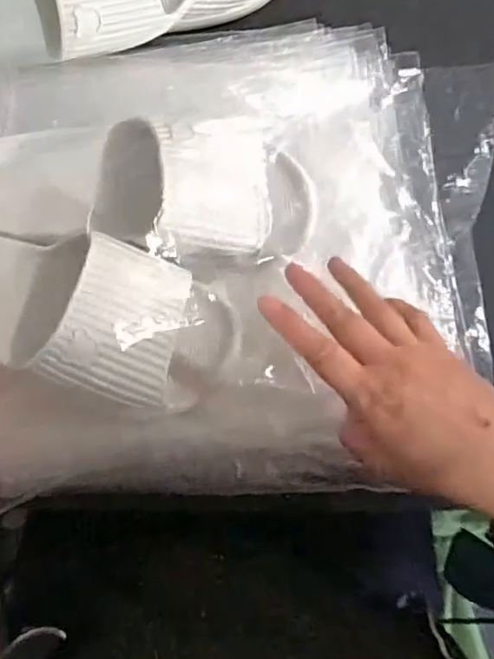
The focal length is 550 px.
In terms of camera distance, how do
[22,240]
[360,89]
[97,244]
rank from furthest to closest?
1. [360,89]
2. [22,240]
3. [97,244]

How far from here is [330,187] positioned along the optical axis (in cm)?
43.9

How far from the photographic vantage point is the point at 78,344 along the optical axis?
1.087 feet

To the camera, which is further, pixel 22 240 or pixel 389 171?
pixel 389 171

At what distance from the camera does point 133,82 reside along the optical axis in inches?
16.42

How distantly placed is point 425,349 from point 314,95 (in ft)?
0.709

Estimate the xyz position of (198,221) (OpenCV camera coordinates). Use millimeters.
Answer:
(-35, -74, 370)

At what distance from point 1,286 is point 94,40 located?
211 mm

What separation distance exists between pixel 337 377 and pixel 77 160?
0.244 m

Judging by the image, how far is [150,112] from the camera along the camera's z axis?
391 millimetres

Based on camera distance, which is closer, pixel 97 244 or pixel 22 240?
pixel 97 244

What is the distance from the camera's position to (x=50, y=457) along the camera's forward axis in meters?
0.349

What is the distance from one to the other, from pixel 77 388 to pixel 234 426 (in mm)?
108

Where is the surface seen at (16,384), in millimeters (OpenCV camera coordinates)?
(-154, 36, 350)

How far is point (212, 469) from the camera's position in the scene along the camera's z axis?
1.247 feet

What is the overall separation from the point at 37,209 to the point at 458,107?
322 millimetres

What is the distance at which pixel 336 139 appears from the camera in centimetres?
43.5

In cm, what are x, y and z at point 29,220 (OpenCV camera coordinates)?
(-16.0, -8.0, 37.8)

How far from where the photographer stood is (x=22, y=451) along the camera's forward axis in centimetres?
35.0

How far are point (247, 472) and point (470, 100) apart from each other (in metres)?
0.313

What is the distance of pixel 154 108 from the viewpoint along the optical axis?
1.291 ft

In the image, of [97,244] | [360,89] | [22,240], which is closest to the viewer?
[97,244]
